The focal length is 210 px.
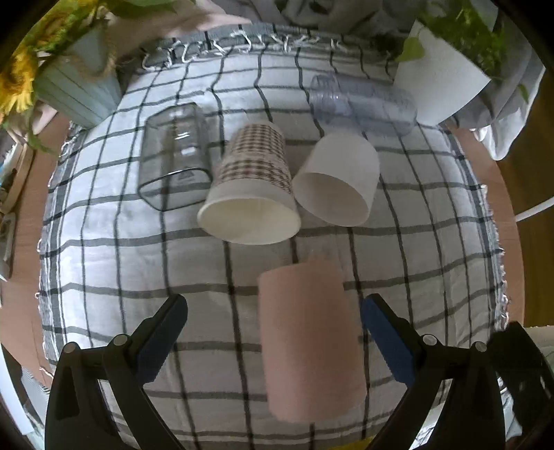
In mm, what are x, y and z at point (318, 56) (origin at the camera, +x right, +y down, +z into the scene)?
(77, -315, 270)

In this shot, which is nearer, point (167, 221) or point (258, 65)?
point (167, 221)

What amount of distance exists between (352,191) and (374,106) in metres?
0.149

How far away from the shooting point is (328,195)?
161 millimetres

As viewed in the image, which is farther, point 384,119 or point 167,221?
point 384,119

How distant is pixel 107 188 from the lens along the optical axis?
191 mm

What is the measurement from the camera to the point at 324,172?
13.9 cm

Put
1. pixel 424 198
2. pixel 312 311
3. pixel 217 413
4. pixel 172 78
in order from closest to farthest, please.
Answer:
pixel 312 311 < pixel 217 413 < pixel 424 198 < pixel 172 78

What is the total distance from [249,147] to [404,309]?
20.7 cm

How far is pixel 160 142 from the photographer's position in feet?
0.492

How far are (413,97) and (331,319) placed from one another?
1.101 feet

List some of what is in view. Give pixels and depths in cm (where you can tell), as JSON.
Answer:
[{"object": "white plant pot", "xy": [439, 83]}, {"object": "white cup", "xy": [337, 180], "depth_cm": 13.8}, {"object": "sunflower vase", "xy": [69, 87]}, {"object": "clear plastic bottle", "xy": [363, 104]}, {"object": "clear square glass", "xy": [173, 163]}, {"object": "checked cloth", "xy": [104, 242], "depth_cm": 17.5}]

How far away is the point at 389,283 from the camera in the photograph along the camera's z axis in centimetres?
18.3

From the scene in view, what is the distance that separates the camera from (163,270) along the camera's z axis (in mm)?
175

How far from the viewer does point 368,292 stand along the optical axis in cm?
18.0

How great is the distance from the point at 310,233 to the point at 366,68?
34.0 cm

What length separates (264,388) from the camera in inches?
6.05

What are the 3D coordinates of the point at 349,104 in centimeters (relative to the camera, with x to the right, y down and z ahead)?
(8.6, -15.1, 20.1)
